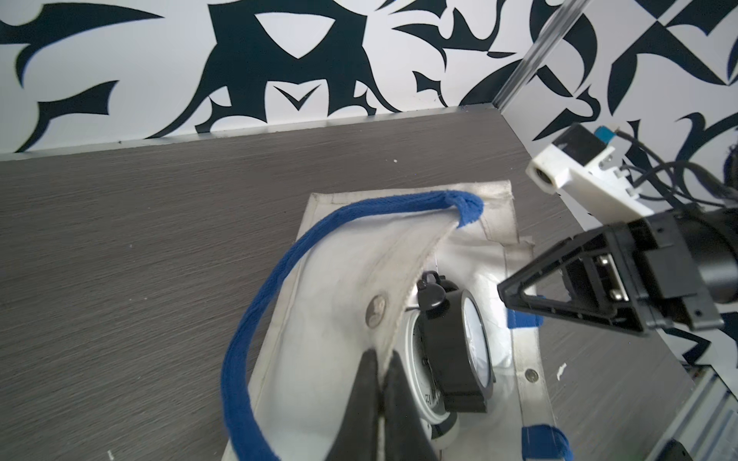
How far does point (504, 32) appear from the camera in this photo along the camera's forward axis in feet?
1.925

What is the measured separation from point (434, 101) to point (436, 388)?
2.059 ft

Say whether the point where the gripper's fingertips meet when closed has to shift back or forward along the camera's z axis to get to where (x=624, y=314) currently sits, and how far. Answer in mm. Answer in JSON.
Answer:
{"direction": "forward", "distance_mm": 68}

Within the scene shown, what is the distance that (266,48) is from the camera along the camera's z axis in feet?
1.335

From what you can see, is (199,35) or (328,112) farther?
(328,112)

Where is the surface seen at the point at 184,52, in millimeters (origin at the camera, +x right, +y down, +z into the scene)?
(-270, -224, 365)

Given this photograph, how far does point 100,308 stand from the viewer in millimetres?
305

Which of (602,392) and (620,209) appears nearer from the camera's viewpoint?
(620,209)

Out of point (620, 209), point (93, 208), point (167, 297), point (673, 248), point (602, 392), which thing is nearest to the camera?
point (673, 248)

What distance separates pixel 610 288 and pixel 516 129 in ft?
2.374

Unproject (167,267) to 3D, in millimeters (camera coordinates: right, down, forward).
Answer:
(-276, 57, 343)

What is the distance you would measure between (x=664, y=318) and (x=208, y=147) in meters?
0.563

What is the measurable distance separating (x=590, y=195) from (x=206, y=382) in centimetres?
42.2

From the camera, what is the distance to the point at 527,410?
234 mm

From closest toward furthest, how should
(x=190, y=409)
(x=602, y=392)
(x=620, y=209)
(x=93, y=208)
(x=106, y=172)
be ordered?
(x=620, y=209), (x=190, y=409), (x=93, y=208), (x=106, y=172), (x=602, y=392)

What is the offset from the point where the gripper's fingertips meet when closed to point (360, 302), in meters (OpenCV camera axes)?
(-0.007, -0.016, 0.022)

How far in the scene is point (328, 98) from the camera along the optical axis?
53.0cm

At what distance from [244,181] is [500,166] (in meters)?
0.561

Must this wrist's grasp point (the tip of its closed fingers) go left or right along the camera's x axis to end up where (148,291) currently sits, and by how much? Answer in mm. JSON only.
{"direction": "left", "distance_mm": 286}

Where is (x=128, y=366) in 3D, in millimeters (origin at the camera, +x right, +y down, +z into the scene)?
(-277, 152, 289)

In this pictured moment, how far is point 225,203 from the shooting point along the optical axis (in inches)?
15.89

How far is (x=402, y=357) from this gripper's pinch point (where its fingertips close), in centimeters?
13.0

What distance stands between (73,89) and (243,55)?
221mm

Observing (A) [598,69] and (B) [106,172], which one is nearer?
(B) [106,172]

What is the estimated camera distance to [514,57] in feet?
2.186

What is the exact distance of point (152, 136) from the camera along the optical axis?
0.440m

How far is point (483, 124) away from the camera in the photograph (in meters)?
0.689
